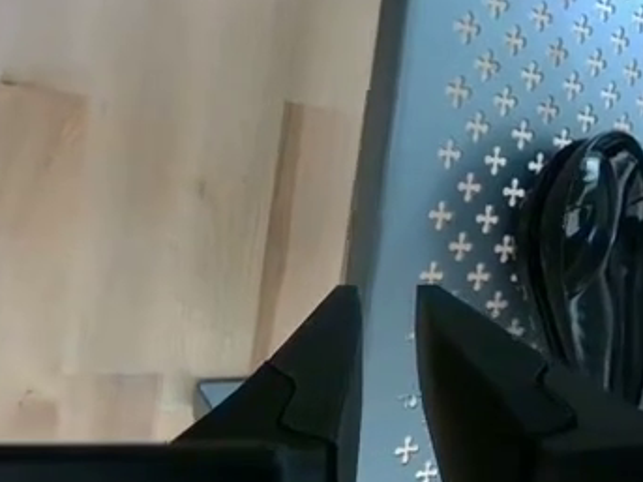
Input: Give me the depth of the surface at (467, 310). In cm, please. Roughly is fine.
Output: approx. 9 cm
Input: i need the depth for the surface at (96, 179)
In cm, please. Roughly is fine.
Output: approx. 26 cm
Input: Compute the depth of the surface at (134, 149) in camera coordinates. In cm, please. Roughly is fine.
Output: approx. 27 cm
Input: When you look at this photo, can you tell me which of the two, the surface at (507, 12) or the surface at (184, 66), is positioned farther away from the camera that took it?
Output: the surface at (184, 66)
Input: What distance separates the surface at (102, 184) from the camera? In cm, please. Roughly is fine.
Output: approx. 27 cm
